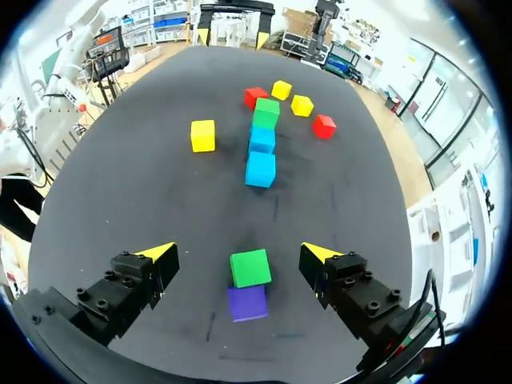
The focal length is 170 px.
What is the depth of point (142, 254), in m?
0.074
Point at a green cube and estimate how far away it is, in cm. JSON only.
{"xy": [250, 266], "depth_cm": 13.2}
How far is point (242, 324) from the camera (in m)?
0.126
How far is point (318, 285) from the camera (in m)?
0.073
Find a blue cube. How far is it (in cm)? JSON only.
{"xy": [260, 171], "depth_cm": 18.2}
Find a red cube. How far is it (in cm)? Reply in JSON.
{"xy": [324, 127], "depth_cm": 25.2}
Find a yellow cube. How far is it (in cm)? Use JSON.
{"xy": [203, 128], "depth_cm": 20.2}
